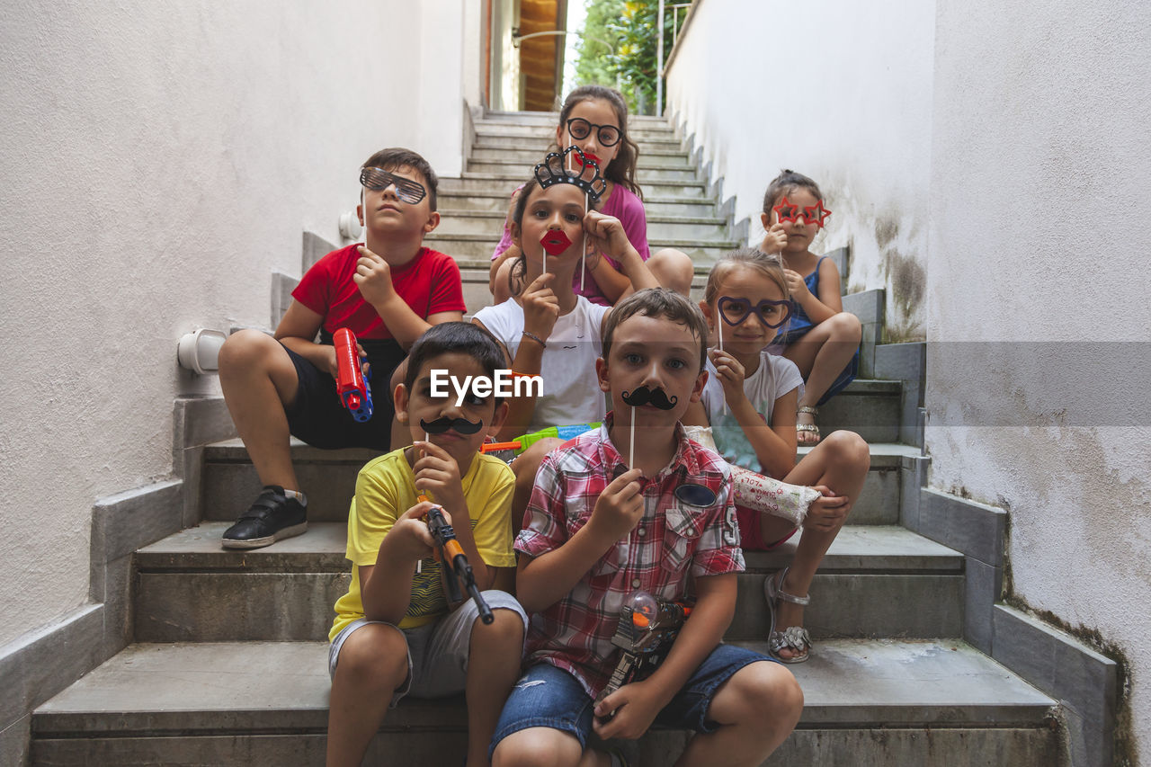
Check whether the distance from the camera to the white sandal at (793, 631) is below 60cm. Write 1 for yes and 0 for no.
0
